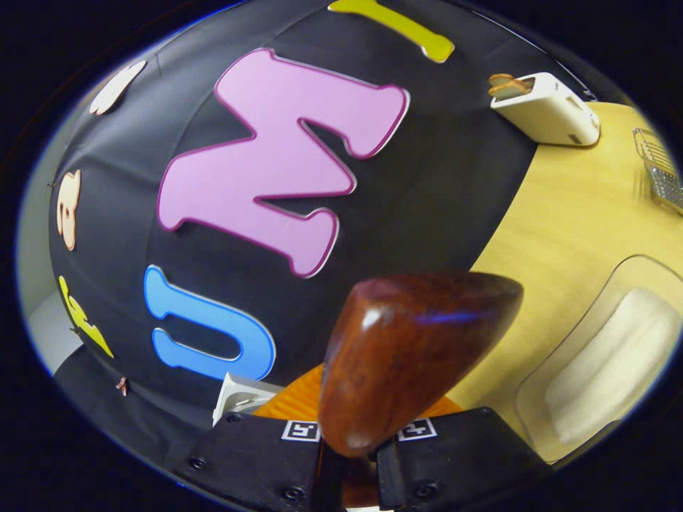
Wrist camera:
Depth to point (x=181, y=318), please.
=> Maybe 12.7 inches.
Range to point (x=500, y=345)?
=> It's about 12.2 inches away.
depth of point (x=225, y=251)
=> About 11.9 inches from the camera.
distance camera point (x=452, y=210)
=> Close to 14.6 inches.
